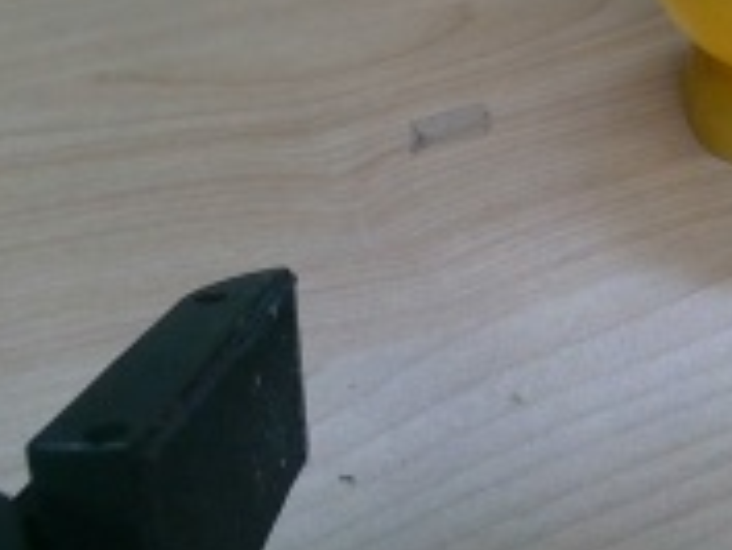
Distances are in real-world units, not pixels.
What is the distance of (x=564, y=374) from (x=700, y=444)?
32 millimetres

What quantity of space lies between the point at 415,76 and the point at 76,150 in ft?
0.275

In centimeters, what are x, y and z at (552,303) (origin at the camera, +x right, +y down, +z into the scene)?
(4.2, 0.7, 19.9)

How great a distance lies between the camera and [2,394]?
0.643ft

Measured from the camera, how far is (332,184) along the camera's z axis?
0.719 ft

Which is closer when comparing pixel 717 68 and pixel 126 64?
pixel 717 68

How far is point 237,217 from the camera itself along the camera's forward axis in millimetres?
216

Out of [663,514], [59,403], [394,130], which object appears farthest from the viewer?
[394,130]

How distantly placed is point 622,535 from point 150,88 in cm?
15.7

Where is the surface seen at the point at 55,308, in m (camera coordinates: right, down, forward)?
(-0.064, 0.007, 0.206)

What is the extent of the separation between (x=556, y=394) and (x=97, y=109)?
0.433 feet

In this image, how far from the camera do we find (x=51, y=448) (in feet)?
0.229

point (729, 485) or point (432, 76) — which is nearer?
point (729, 485)

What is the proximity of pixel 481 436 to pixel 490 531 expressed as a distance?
20 millimetres

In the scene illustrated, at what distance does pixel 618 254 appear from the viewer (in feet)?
0.671

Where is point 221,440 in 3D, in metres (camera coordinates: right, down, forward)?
(-0.012, 0.014, 0.081)

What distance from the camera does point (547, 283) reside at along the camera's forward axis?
202mm

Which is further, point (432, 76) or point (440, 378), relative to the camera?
point (432, 76)

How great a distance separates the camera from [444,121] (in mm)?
228

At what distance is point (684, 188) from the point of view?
21.3 cm

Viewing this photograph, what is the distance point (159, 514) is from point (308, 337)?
0.129m

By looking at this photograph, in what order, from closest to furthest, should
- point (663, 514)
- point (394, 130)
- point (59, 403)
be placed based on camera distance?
point (663, 514)
point (59, 403)
point (394, 130)

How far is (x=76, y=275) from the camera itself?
0.210 m
